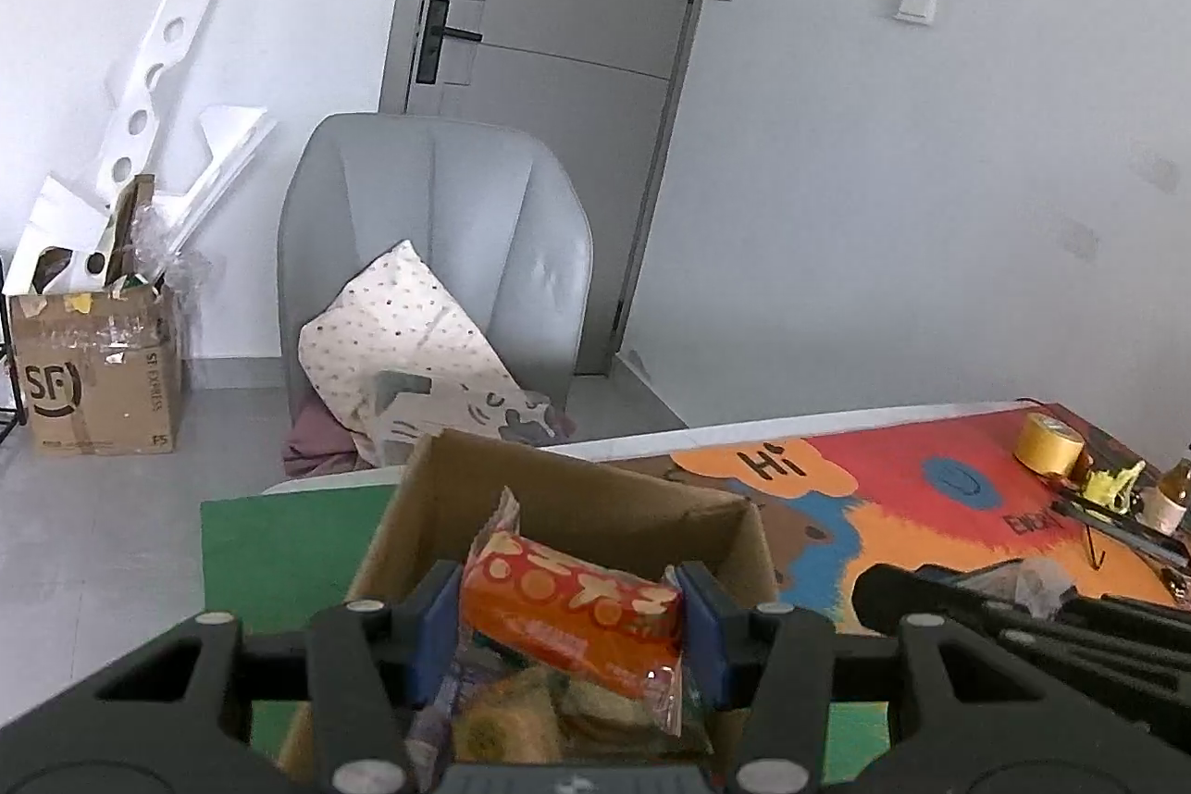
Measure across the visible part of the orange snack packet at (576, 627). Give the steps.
True size ≈ 2.4 cm
Endpoints: (556, 667), (607, 569)
Apparent size = √((607 − 556)² + (667 − 569)²) = 110 px
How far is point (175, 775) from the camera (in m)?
0.053
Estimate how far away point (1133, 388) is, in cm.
84.2
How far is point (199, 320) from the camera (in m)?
1.634
